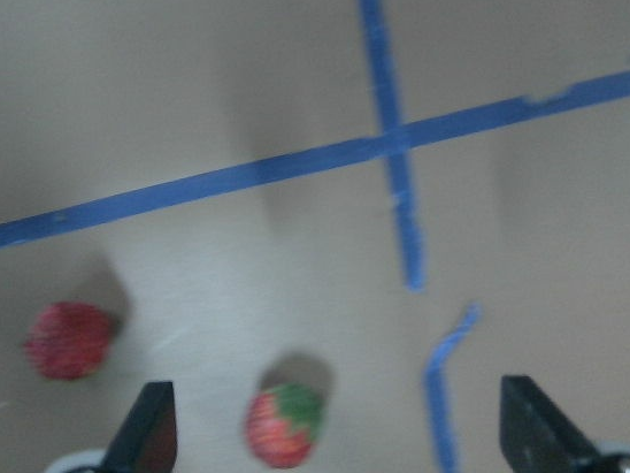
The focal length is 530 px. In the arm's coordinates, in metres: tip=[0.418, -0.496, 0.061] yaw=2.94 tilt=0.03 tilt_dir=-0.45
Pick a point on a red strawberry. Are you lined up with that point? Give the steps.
Red strawberry: pixel (285, 414)
Where the gripper would land: (328, 321)
Error right in the image: about -0.018 m
Error up in the image: about -0.029 m
Image right, in the arm's axes = (cos(yaw), sin(yaw)) = (cos(2.94), sin(2.94)) = (-0.980, 0.200)
Image up, in the arm's axes = (-sin(yaw), cos(yaw)) = (-0.200, -0.980)
Move = error right * image right + error up * image up = -0.018 * (-0.980, 0.200) + (-0.029) * (-0.200, -0.980) = (0.023, 0.025) m
Target = tip + move = (0.418, -0.496) + (0.023, 0.025) = (0.441, -0.471) m
Distance to move = sqrt(0.023^2 + 0.025^2) = 0.034 m
Lined up (within 0.02 m)? 0.034 >= 0.02, so no
